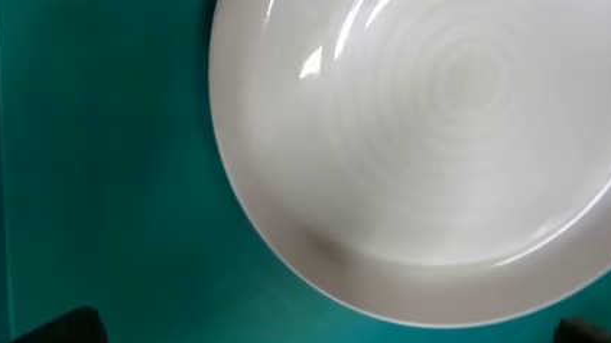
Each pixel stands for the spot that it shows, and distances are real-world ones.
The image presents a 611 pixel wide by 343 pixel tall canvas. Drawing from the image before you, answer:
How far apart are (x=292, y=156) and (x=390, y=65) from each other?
4.9 centimetres

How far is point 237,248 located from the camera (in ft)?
0.608

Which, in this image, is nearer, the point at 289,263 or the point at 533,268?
the point at 289,263

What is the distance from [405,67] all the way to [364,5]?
26mm

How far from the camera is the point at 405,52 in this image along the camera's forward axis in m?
0.167

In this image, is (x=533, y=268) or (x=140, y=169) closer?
(x=140, y=169)

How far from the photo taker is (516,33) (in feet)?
0.555

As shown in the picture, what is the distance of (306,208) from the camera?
18.0cm

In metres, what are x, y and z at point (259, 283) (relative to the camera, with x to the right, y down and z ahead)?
(-0.018, 0.045, 0.191)

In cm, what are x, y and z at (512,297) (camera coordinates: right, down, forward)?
(8.7, 5.3, 19.1)

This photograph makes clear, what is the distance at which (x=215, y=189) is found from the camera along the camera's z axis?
0.177m

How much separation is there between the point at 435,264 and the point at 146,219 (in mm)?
117

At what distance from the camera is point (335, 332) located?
203 mm

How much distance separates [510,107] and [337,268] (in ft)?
0.303

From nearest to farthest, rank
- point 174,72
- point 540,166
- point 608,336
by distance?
point 608,336 < point 174,72 < point 540,166

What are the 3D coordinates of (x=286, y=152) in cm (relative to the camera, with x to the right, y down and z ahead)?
(-0.7, -0.7, 17.2)

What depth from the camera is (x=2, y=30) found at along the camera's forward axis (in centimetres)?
15.3

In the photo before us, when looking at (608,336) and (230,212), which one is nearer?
(608,336)

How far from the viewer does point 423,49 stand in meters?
0.168

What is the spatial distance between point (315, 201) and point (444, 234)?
5.7 centimetres

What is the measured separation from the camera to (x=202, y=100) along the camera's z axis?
0.547 ft

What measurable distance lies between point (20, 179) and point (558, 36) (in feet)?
0.662

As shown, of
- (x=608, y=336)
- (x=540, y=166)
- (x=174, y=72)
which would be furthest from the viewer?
(x=540, y=166)
